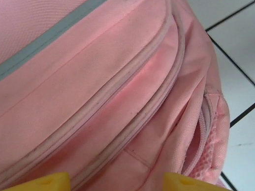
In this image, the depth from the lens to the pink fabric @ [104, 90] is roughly 12.0 cm.
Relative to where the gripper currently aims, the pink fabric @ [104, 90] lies 0.7 cm left and 3.0 cm up.
